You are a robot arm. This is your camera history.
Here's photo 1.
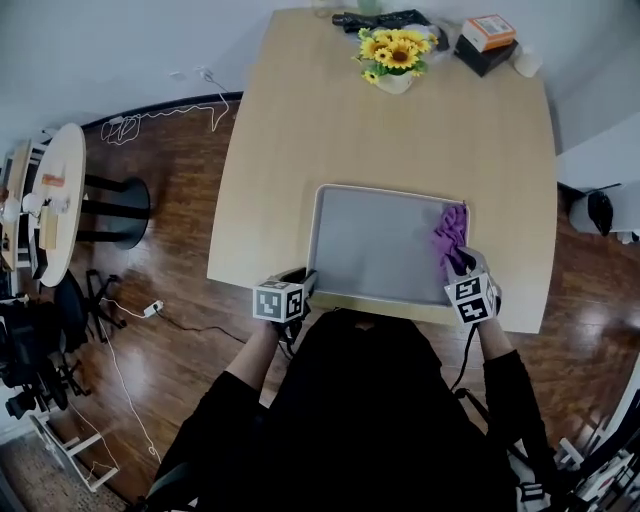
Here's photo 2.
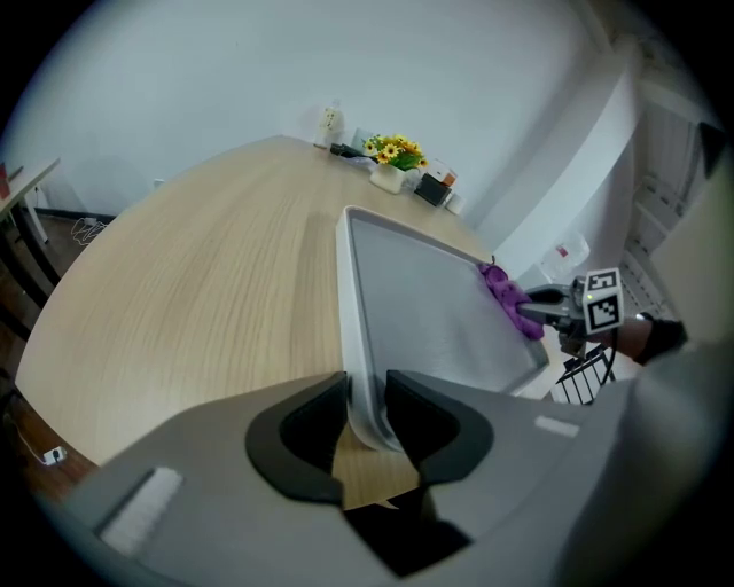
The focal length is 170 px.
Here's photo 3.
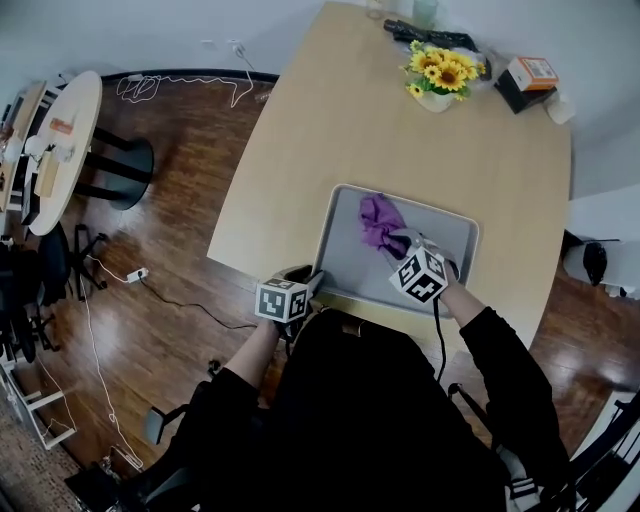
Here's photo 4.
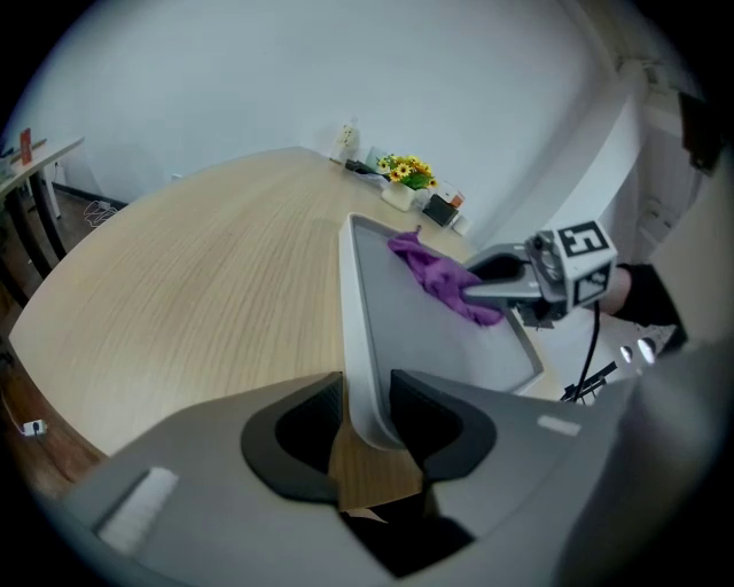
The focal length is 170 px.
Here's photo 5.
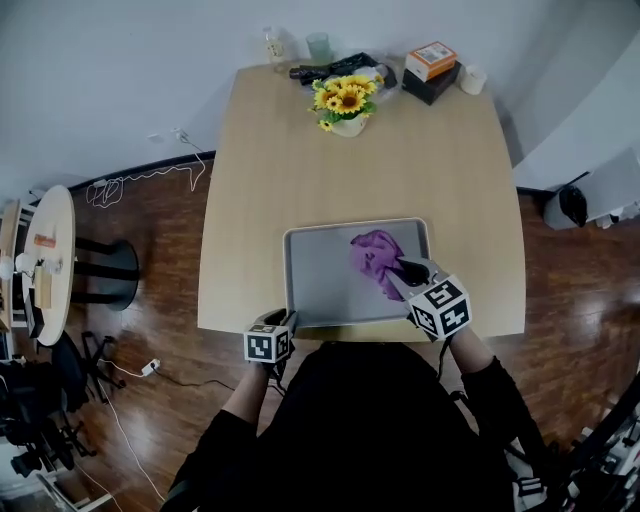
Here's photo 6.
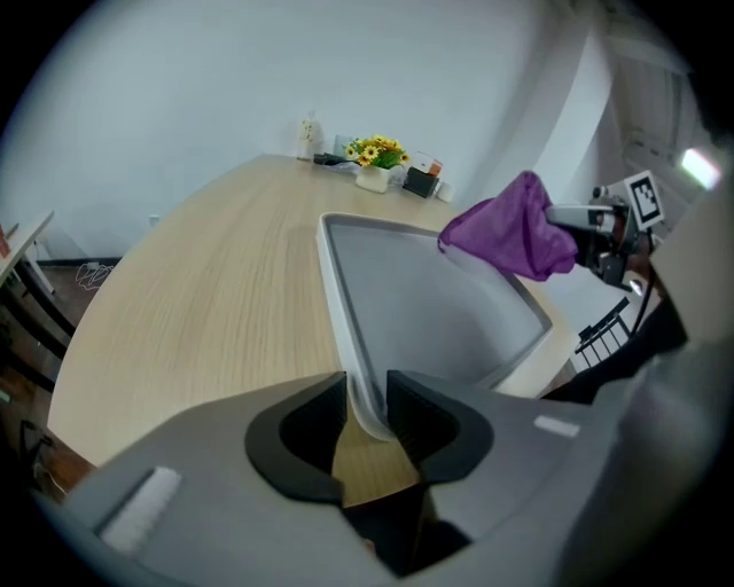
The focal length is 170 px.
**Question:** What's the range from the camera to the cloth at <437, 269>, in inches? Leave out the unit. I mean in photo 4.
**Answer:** 8.1

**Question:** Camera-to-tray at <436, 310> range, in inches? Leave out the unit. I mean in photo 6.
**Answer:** 6.5

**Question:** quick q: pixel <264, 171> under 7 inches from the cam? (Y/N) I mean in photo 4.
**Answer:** N

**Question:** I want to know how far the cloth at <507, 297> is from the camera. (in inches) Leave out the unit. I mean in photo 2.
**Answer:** 11.0

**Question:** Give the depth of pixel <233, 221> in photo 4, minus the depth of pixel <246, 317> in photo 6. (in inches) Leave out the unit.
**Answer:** 1.2

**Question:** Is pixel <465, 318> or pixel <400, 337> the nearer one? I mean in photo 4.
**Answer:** pixel <400, 337>

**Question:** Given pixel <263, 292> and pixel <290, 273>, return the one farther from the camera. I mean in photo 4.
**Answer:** pixel <290, 273>

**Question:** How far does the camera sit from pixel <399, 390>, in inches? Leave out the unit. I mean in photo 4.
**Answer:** 3.4

